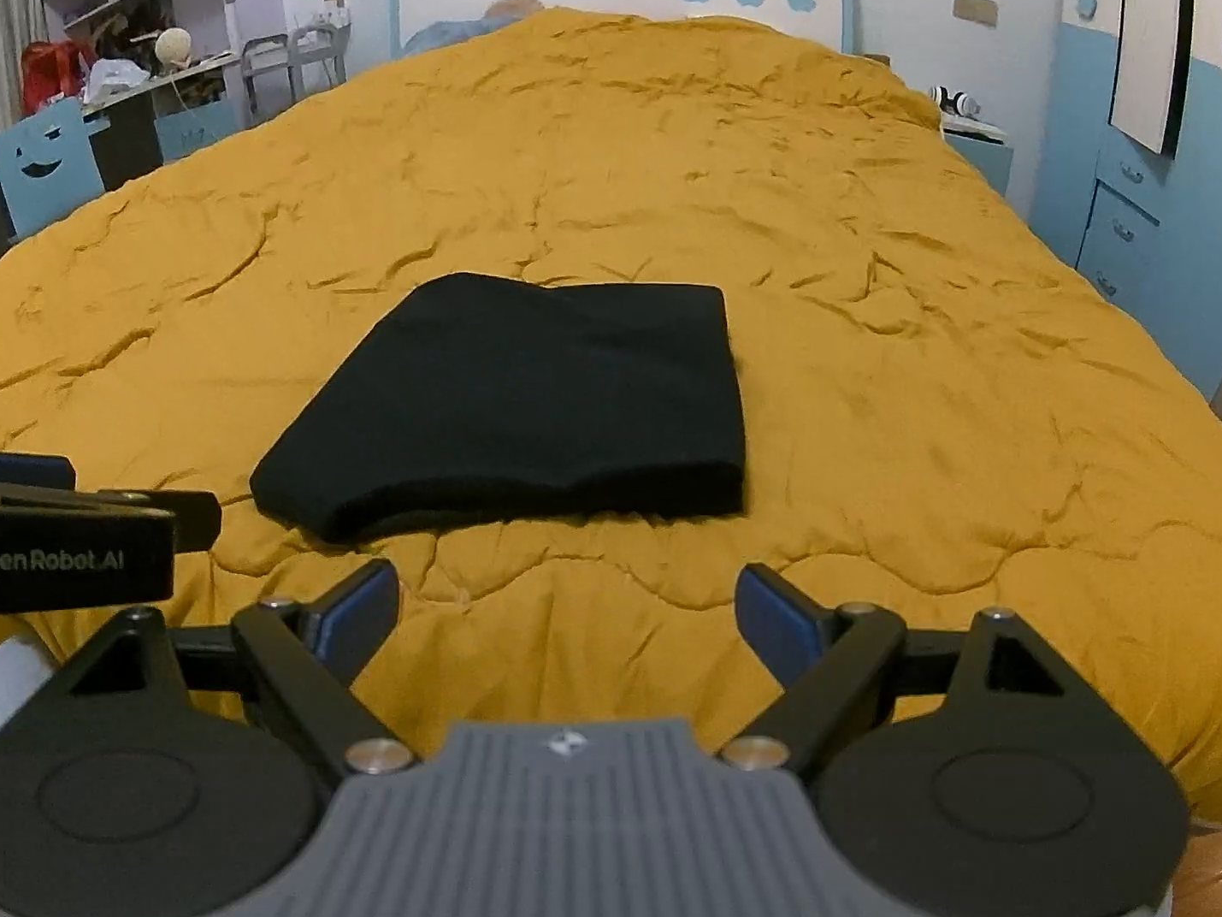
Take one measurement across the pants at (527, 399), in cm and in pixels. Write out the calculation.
Actual span ≈ 24.1 cm
Edges: (296, 418), (738, 383)
Apparent span = √((738 - 296)² + (418 - 383)²) = 443 px
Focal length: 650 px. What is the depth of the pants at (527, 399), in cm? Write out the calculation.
Distance = focal length · actual span / apparent span = 650 · 24.1 / 443 = 35.4 cm
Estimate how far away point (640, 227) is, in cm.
62.2
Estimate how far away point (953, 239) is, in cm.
57.0
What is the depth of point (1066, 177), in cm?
145.4
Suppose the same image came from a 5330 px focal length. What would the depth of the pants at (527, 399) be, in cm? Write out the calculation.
Distance = focal length · actual span / apparent span = 5330 · 24.1 / 443 = 290.0 cm
